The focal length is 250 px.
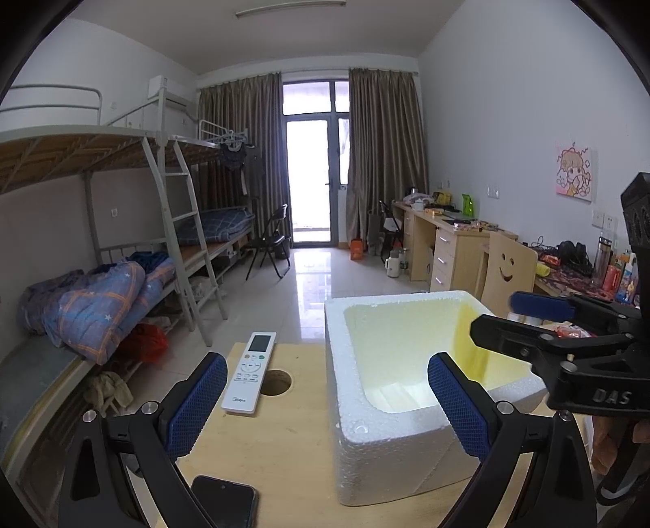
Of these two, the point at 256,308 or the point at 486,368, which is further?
the point at 256,308

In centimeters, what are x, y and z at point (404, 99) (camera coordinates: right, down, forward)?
(108.4, -254.2, 266.3)

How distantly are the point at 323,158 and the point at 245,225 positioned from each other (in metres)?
1.430

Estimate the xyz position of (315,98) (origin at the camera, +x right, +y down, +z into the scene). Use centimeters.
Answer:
(-16.1, -262.8, 287.8)

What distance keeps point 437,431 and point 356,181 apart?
133.60 inches

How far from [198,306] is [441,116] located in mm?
3200

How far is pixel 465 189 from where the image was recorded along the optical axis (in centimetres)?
211.3

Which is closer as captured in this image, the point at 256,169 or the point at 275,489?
the point at 275,489

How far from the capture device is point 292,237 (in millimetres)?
3654

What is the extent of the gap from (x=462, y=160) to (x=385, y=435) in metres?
2.724

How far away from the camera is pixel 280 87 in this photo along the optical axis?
105.59 inches

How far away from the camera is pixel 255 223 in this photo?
337.1 centimetres

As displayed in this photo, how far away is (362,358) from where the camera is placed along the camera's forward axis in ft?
0.886

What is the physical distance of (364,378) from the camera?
0.925ft

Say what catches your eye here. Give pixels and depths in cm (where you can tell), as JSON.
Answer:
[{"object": "dark phone", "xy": [224, 504]}, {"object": "white remote control", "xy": [250, 378], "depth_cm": 34.2}]

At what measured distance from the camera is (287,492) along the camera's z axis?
0.196 m

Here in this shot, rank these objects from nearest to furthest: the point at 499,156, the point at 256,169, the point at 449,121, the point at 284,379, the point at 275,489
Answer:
the point at 275,489 < the point at 284,379 < the point at 499,156 < the point at 449,121 < the point at 256,169

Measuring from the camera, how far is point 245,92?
265.7 cm
